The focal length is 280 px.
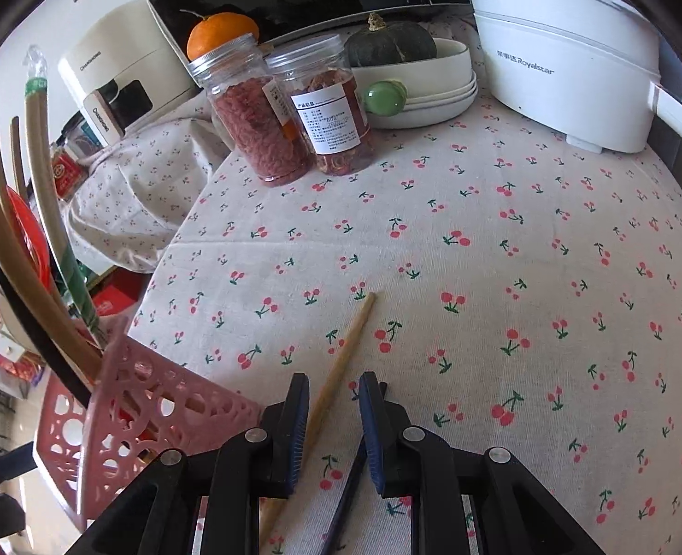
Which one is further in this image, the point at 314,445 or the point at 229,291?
the point at 229,291

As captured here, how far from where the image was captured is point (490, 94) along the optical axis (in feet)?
0.87

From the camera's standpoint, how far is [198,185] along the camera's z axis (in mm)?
457

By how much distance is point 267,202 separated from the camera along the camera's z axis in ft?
0.81

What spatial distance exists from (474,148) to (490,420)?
0.703 ft

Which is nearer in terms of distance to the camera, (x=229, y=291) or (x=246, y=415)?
(x=246, y=415)

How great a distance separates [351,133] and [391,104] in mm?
41

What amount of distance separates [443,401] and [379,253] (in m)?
0.10

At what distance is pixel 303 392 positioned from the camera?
9.6cm

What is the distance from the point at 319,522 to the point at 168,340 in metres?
0.17

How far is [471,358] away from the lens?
0.13 metres

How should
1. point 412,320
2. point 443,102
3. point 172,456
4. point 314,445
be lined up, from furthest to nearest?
point 443,102 > point 412,320 > point 314,445 > point 172,456

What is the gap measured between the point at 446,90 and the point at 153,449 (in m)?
0.31

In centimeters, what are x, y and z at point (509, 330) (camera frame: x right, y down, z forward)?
(8.8, 2.5, 12.7)

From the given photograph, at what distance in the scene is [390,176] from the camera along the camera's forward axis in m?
0.22

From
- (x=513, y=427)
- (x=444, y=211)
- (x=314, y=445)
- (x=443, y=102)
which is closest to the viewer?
(x=513, y=427)

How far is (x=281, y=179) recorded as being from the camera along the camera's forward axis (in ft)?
0.82

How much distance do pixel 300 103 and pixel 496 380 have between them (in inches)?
8.53

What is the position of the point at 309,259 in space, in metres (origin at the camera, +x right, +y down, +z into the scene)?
(-0.021, -0.013, 0.192)

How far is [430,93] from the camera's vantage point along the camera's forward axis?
0.667 ft

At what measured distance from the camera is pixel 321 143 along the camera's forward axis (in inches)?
8.33

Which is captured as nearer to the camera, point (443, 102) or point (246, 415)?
point (246, 415)

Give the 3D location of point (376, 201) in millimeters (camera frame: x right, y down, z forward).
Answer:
(26, -56, 205)
